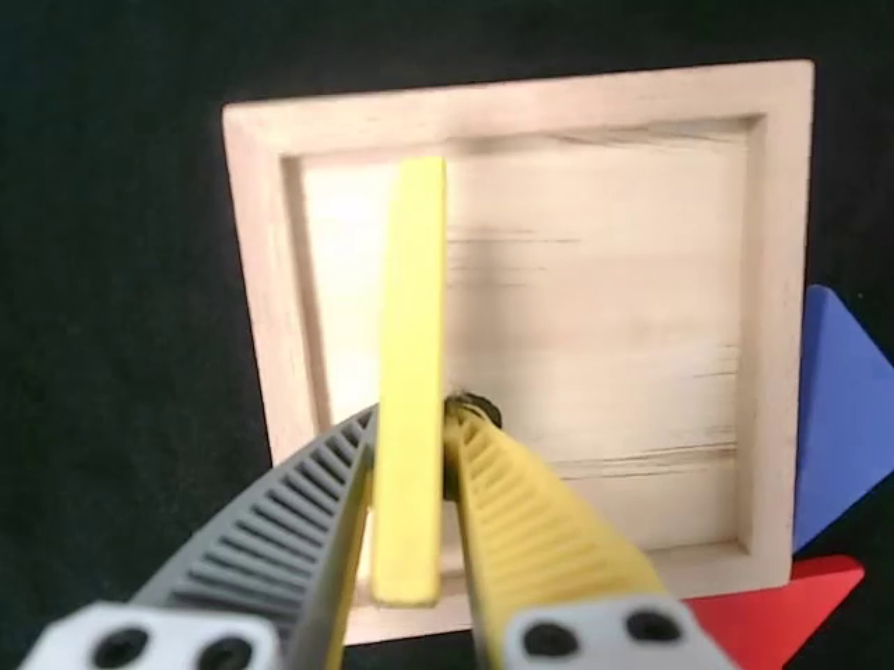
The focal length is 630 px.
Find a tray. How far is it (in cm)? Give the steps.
Pixel: (780, 279)
Edges: (258, 366), (800, 323)
Size in pixels = sqrt((800 - 258)^2 + (366 - 323)^2) = 544 px
Physical size: about 11.9 cm
Distance = focal length * physical size / size in pixels = 630 * 11.9 / 544 = 13.8 cm
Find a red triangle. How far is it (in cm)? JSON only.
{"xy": [782, 603], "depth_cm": 16.2}
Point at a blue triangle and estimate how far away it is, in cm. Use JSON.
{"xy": [838, 419], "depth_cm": 15.2}
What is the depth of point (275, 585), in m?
0.081
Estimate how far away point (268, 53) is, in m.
0.133
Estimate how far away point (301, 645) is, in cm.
7.3
